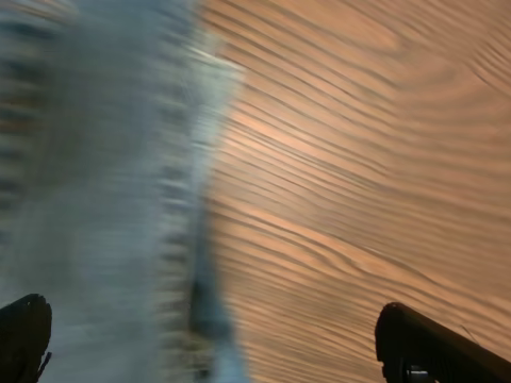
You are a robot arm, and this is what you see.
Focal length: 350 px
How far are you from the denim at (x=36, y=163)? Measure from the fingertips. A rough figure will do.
Approx. 5 inches.
